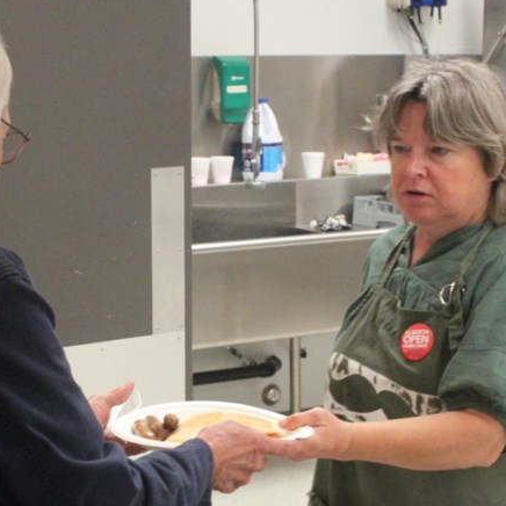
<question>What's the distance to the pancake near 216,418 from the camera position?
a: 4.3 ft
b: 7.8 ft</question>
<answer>b</answer>
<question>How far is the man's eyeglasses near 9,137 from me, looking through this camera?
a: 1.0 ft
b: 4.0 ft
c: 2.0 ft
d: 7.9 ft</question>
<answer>d</answer>
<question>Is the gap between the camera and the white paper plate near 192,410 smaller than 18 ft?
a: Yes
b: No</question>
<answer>a</answer>
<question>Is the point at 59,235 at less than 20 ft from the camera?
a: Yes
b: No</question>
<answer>a</answer>
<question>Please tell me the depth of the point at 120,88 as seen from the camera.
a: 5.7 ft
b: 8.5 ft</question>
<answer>b</answer>
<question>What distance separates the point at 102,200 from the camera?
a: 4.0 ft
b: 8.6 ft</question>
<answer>b</answer>
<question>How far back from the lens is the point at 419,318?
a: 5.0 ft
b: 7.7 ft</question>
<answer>b</answer>
